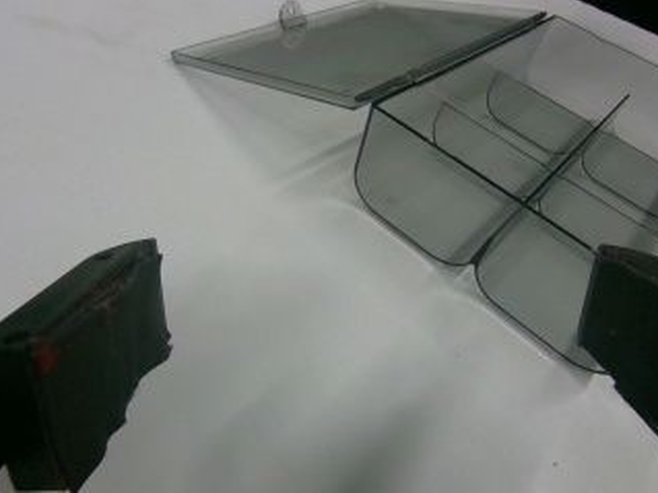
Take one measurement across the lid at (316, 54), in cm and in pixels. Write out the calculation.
Real span ≈ 15.4 cm
Edges: (174, 58), (483, 50)
Apparent span = √((483 - 174)² + (58 - 50)²) = 309 px
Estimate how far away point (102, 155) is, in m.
0.180
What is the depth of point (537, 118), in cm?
26.6
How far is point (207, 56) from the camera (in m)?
0.243
